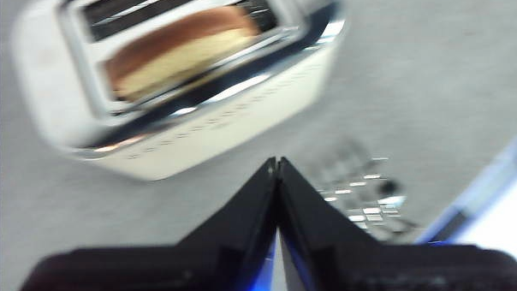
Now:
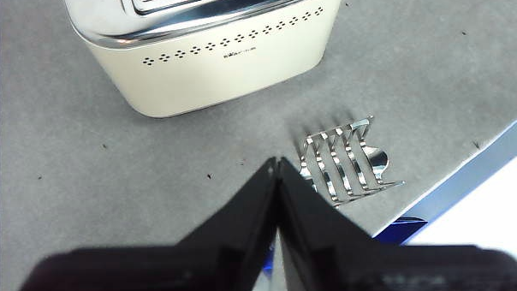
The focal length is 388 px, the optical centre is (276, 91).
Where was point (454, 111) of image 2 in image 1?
[469, 126]
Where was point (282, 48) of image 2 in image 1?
[276, 103]
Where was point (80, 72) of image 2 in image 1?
hidden
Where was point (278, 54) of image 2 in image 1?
[274, 108]
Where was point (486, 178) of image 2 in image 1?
[507, 194]
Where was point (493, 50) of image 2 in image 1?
[505, 49]
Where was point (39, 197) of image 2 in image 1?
hidden
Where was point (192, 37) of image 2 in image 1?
[176, 128]
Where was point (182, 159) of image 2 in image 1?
[190, 218]
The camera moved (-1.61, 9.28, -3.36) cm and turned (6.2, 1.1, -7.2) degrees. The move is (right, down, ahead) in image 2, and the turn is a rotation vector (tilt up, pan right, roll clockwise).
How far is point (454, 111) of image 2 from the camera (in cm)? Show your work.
Match in image 1: (469, 126)
Lens distortion: small
With the camera's turn undone = (469, 126) rotated by (-6.2, -1.1, 7.2) degrees = (455, 192)
Disparity in y = 192 − 111 = 81 px
Pixels from centre = 192 − 91 = 101 px
Depth = (focal length × move down − pixels from centre × move ahead) / disparity = (388 × 9.28 − 101 × (-3.36)) / 81 = (3600.64 − (-339.36)) / 81 = 3940 / 81 = 48.6 cm
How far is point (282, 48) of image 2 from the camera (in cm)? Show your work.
Match in image 1: (276, 103)
Lens distortion: small
With the camera's turn undone = (276, 103) rotated by (-6.2, -1.1, 7.2) degrees = (264, 145)
Disparity in y = 145 − 48 = 97 px
Pixels from centre = 145 − 91 = 54 px
Depth = (focal length × move down − pixels from centre × move ahead) / disparity = (388 × 9.28 − 54 × (-3.36)) / 97 = (3600.64 − (-181.44)) / 97 = 3782.08 / 97 = 39.0 cm
